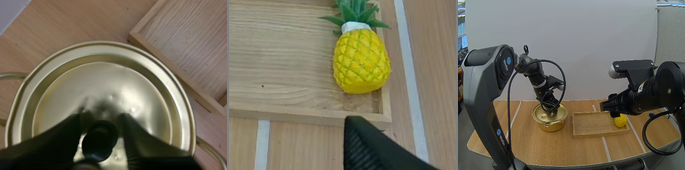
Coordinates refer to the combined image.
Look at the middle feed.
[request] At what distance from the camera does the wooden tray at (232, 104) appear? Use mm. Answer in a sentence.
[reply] Along the camera's viewing axis, the wooden tray at (232, 104) is 339 millimetres out.
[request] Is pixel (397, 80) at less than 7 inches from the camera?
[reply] no
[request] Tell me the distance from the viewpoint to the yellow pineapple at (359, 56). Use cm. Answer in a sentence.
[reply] Looking through the camera, the yellow pineapple at (359, 56) is about 34.2 centimetres away.
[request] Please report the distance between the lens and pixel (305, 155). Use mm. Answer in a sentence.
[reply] Pixel (305, 155) appears at a camera distance of 357 millimetres.
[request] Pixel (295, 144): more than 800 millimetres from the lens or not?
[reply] no
